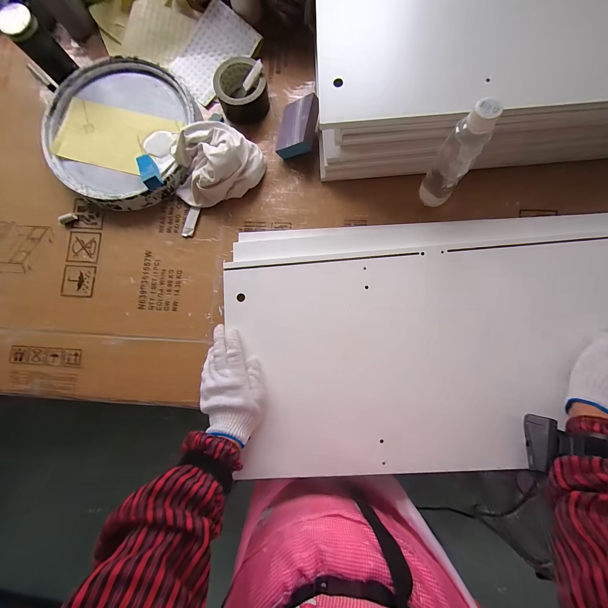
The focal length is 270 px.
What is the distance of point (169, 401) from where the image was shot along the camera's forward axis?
1.625 ft

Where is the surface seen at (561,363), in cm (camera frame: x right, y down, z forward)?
(37.5, 8.7, 39.0)

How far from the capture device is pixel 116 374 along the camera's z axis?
1.638ft

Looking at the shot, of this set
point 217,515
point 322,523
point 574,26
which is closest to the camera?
point 217,515

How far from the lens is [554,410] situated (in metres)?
0.373

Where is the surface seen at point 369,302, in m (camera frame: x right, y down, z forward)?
(0.110, -0.003, 0.445)

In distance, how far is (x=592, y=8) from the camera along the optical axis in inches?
17.67

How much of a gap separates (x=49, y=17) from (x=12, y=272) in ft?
1.708

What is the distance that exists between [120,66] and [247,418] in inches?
26.51

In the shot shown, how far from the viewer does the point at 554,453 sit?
332 mm

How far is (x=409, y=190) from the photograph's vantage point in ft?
1.607

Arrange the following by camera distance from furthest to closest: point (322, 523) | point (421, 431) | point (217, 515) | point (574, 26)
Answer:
1. point (574, 26)
2. point (421, 431)
3. point (322, 523)
4. point (217, 515)

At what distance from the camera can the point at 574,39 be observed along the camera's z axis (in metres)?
0.471

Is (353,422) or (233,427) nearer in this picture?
(233,427)

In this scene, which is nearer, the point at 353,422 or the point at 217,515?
the point at 217,515

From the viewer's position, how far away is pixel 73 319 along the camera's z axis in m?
0.508

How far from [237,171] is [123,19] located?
1.335 feet

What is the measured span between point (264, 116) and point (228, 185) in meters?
0.178

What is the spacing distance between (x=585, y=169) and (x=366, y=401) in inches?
21.43

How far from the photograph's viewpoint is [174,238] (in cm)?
51.1

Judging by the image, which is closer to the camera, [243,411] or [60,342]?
[243,411]

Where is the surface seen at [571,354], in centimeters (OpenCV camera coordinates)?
(39.1, 7.3, 39.0)

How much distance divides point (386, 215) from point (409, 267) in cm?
12.8
